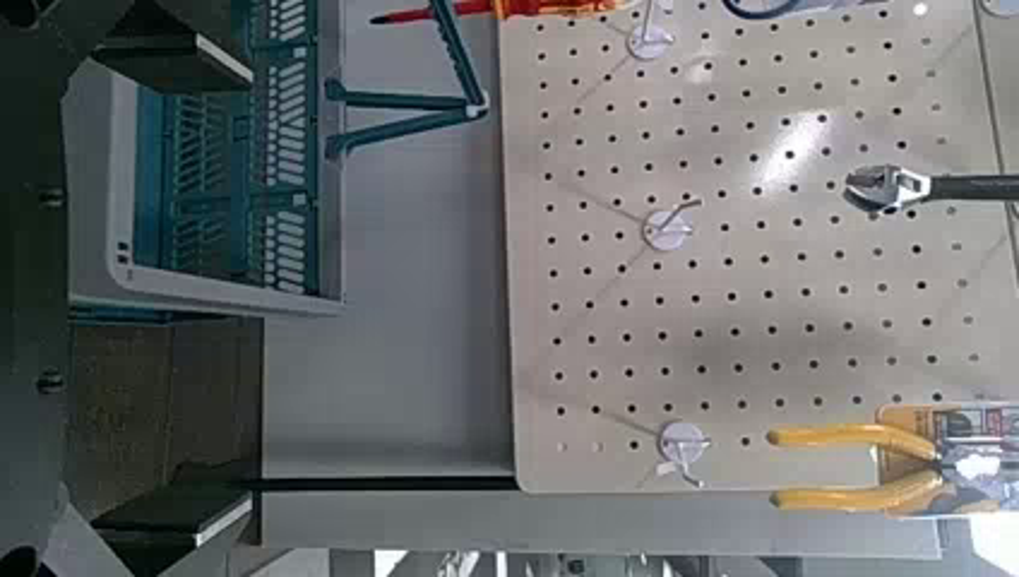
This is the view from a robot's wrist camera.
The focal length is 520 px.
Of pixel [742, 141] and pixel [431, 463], pixel [431, 463] is lower.
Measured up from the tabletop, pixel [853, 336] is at 25 mm.
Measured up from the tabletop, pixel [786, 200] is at 28 mm.
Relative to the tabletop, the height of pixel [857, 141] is 26 mm.
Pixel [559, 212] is 32 mm above the tabletop.
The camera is 473 mm above the tabletop.
